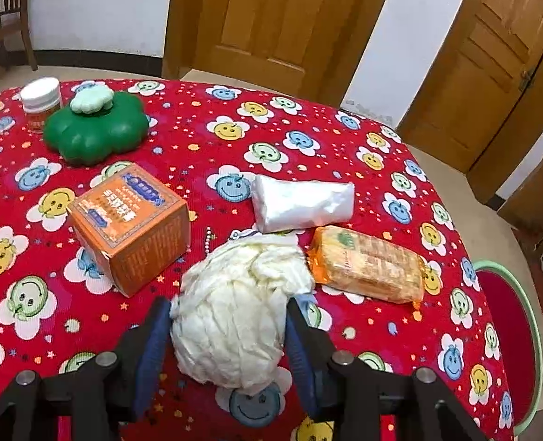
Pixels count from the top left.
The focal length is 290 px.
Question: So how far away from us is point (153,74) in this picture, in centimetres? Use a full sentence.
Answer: The distance between the lens and point (153,74) is 137.4 cm.

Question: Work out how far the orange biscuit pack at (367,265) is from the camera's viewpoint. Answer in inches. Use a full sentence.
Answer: Relative to the camera, the orange biscuit pack at (367,265) sits at a depth of 6.9 in.

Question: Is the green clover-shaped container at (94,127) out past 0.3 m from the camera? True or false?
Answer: False

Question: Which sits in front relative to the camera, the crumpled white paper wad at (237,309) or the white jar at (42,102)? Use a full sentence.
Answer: Between the crumpled white paper wad at (237,309) and the white jar at (42,102), the one closer to the camera is the crumpled white paper wad.

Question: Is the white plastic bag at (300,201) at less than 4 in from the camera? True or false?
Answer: False

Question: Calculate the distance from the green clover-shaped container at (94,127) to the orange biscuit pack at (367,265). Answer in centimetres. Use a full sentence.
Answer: The straight-line distance between the green clover-shaped container at (94,127) and the orange biscuit pack at (367,265) is 22.1 cm.

